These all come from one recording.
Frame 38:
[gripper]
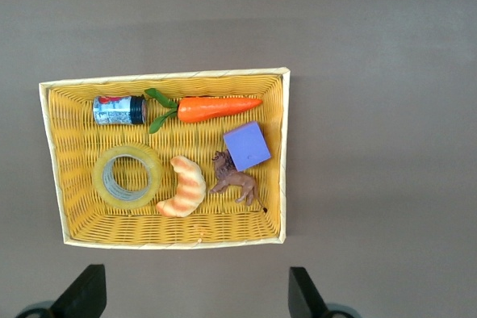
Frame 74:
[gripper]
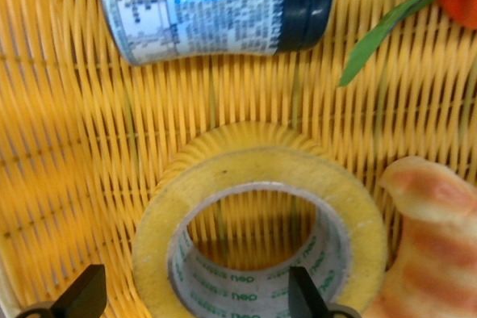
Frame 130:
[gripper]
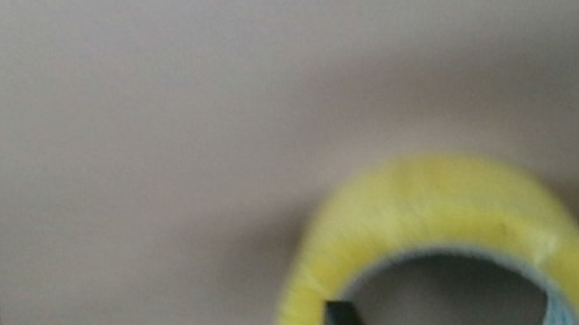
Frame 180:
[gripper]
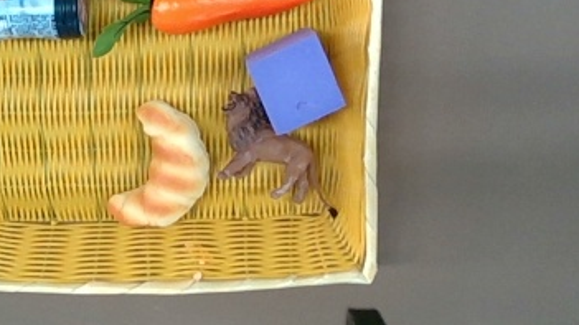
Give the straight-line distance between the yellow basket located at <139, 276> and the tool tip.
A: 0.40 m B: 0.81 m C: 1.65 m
A
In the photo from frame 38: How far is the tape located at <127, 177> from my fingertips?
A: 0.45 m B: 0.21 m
A
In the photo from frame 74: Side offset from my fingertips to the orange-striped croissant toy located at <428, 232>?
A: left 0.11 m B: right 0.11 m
B
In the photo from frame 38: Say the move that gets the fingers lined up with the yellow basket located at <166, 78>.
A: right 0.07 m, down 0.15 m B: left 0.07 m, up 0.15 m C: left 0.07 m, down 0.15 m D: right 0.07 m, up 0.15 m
B
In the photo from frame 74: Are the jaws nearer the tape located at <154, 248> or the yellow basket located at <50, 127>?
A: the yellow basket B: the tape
B
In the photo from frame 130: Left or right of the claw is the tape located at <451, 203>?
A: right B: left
A
